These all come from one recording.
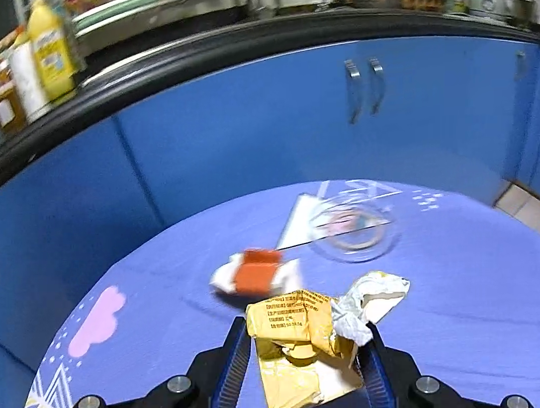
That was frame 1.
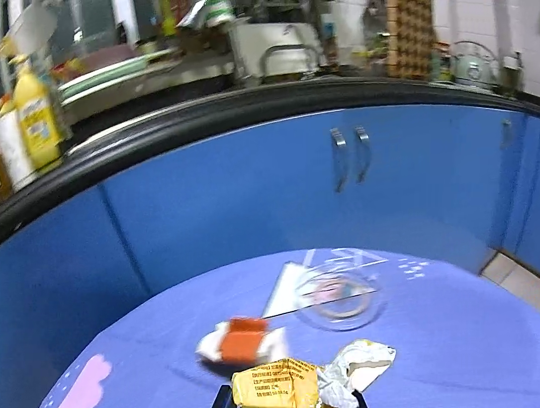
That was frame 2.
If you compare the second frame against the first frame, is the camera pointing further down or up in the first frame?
down
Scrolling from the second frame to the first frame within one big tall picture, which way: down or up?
down
